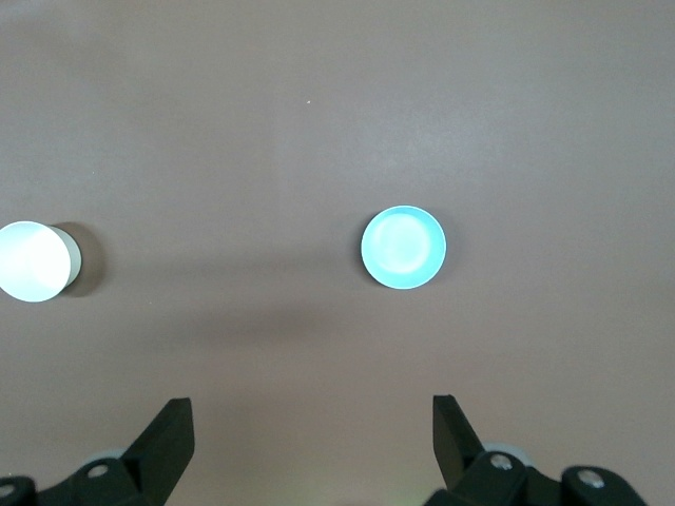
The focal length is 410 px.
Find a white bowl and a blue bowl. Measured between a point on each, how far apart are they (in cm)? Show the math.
White bowl: pixel (35, 260), depth: about 59.2 cm
Blue bowl: pixel (403, 247), depth: about 61.8 cm
Gap in the image plane: about 54.2 cm
Depth gap = 61.8 - 59.2 = 2.6 cm
Straight-line distance = sqrt(gap in the image plane^2 + depth gap^2) = sqrt(54.2^2 + 2.6^2) = 54.3 cm
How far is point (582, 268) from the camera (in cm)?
61.5
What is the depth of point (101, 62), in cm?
58.8
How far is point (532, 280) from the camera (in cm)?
62.0
